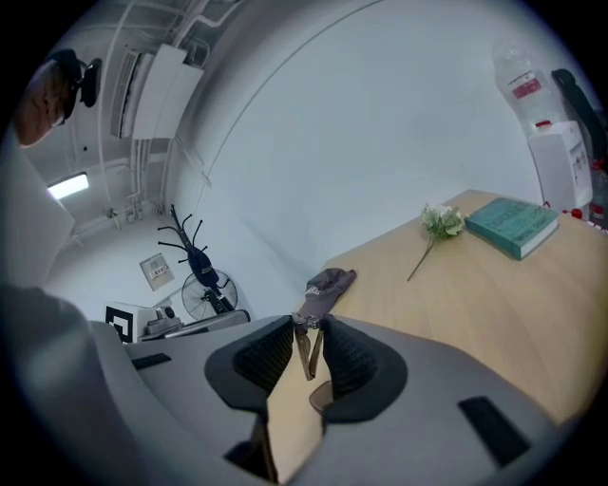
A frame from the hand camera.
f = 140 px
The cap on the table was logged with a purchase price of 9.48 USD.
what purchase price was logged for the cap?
9.48 USD
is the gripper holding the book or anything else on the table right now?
No, it doesn't appear to be holding anything on the table.
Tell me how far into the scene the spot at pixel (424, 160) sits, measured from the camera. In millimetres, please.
approx. 606 mm
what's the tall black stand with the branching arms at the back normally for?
Hanging coats and bags
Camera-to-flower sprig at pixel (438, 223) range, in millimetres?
approx. 391 mm
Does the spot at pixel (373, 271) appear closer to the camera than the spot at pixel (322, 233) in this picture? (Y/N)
Y
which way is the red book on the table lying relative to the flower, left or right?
The book is green rather than red, and it lies to the right of the flower.
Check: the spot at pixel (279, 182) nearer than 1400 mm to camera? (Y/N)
Y
